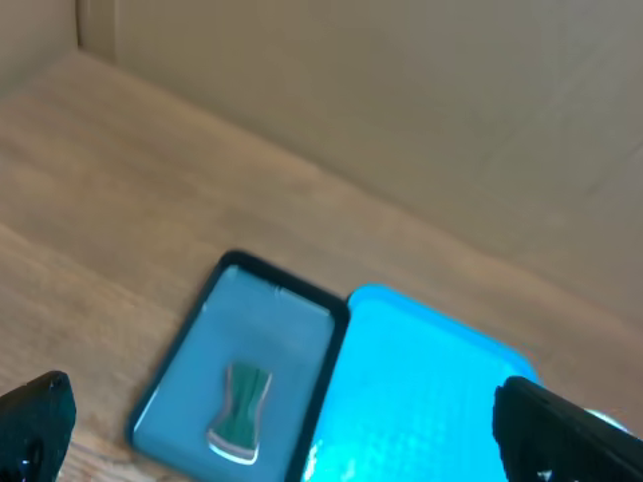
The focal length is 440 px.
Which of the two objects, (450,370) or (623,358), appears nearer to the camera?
(450,370)

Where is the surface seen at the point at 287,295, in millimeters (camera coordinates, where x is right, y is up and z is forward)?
(-48, -75, 599)

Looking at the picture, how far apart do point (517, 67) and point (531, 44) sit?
31 millimetres

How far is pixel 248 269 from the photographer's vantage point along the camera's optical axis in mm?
592

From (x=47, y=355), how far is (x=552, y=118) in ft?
2.304

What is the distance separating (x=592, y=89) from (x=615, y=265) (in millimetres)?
330

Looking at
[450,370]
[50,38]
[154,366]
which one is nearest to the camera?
[154,366]

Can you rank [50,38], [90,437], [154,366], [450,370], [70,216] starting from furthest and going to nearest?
[50,38]
[450,370]
[70,216]
[154,366]
[90,437]

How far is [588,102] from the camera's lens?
59.1 cm

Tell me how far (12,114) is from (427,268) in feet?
2.273

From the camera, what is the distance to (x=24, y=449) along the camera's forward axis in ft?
0.243

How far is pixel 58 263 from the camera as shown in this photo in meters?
0.515

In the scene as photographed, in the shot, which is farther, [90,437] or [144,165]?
[144,165]

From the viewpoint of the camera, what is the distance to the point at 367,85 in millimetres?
661

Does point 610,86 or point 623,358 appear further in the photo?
point 623,358

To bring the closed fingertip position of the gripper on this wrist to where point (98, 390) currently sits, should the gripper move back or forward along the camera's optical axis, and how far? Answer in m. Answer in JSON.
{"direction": "forward", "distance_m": 0.358}

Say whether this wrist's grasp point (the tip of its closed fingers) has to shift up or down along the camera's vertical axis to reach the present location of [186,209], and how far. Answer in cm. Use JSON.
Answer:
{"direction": "up", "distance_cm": 8.1}

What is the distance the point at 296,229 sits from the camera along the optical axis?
2.239ft

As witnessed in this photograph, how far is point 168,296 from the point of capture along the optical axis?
0.543m

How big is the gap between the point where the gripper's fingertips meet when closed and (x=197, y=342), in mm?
455

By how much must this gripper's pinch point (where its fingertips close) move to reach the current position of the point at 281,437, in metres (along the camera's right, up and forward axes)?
(-0.037, -0.190, 0.397)

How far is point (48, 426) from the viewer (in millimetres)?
81

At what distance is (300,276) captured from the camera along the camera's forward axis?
63.4 centimetres

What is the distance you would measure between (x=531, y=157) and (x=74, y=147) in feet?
2.232

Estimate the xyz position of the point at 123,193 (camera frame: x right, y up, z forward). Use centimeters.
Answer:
(-28.6, 6.9, 60.7)

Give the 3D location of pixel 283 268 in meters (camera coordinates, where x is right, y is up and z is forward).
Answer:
(-0.057, -0.040, 0.631)

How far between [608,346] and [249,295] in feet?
2.047
